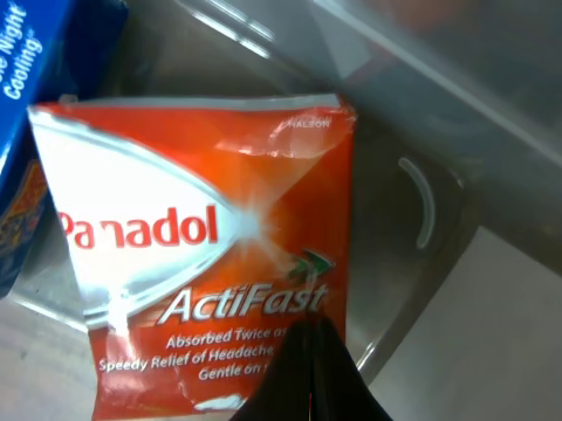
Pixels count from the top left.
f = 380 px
How far does the camera sit from the spot at pixel x=146, y=345, in mm? No need to be exact. Just the number. -> 94
How far does the camera sit from the spot at pixel x=418, y=274, in mm? No need to be exact. Just the number. -> 130
How far does the camera sit from the spot at pixel x=166, y=38, in mm? No need to be exact. Just the number. -> 115
How far does the camera sit from the spot at pixel x=375, y=289, in mm? No need to be exact. Just the number. -> 132
